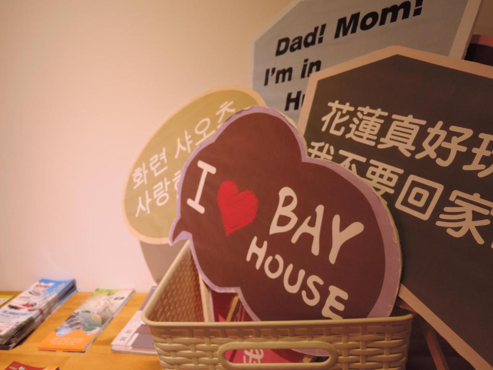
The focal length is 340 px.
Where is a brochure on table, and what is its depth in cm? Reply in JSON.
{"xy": [86, 321], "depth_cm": 58.0}
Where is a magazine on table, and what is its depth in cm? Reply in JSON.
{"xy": [136, 334], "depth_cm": 53.5}
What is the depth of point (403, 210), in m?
0.322
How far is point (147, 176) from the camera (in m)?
0.499
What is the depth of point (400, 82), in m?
0.334
